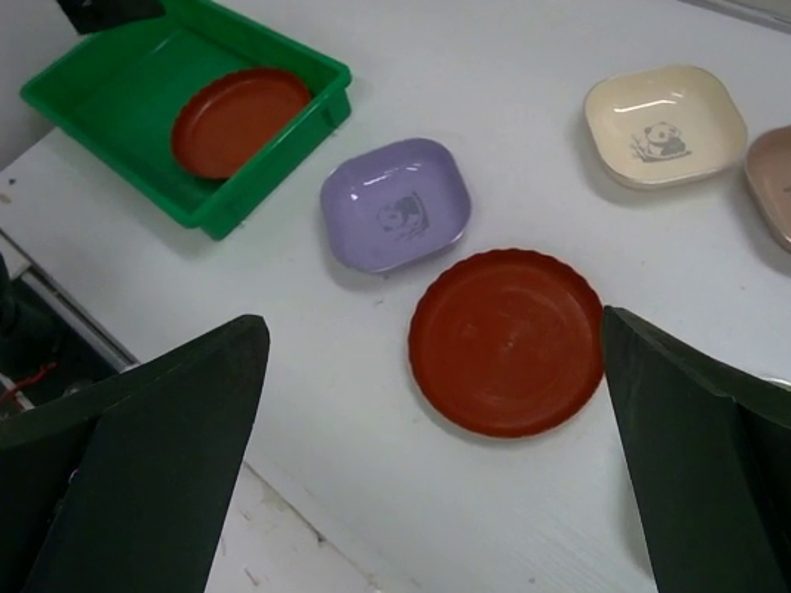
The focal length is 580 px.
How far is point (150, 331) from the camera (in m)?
0.578
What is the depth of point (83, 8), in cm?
43.0
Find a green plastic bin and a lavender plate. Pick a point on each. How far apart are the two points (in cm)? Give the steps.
Green plastic bin: pixel (115, 93), depth ≈ 76.9 cm
Lavender plate: pixel (396, 200), depth ≈ 60.9 cm
Gap across the image ≈ 42.2 cm
Depth gap = 76.9 - 60.9 = 16.0 cm
Total distance = √(gap across the image² + depth gap²) = √(42.2² + 16.0²) = 45.1 cm
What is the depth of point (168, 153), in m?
0.695
